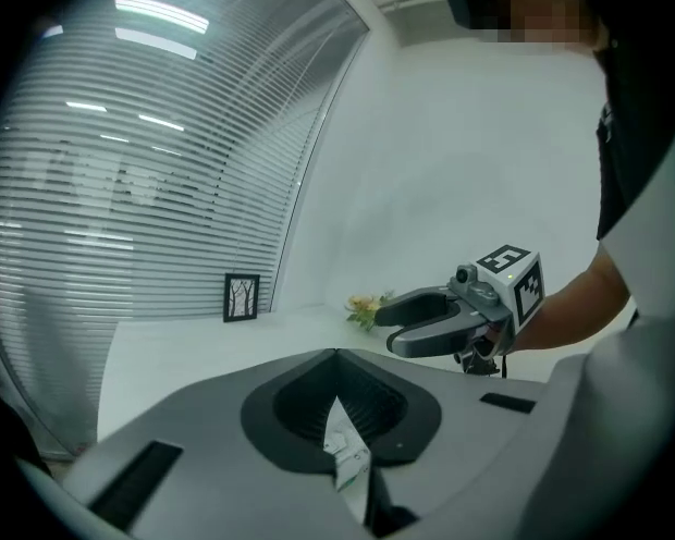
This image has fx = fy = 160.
Please report the distance between the lens and pixel (x=290, y=303).
(A) 374 mm
(B) 718 mm
B

How far off is pixel (x=305, y=125) from whoever took this picture?
(A) 511 mm
(B) 281 mm
(C) 155 mm
A

Tell me the distance from the viewpoint to pixel (x=330, y=273).
(A) 870 mm
(B) 424 mm
A

Give me the range from the camera to pixel (x=253, y=169).
(A) 1390 mm
(B) 792 mm
(C) 451 mm
C

From where this photo was taken, how far away is pixel (x=222, y=256)?
(A) 310 mm
(B) 474 mm
(C) 724 mm
(D) 1105 mm
B

Depth estimate for pixel (x=465, y=332), please.
(A) 58 mm
(B) 122 mm
B

Along the viewing direction, how far away is pixel (x=242, y=246)?
(A) 295 mm
(B) 515 mm
(C) 169 mm
B

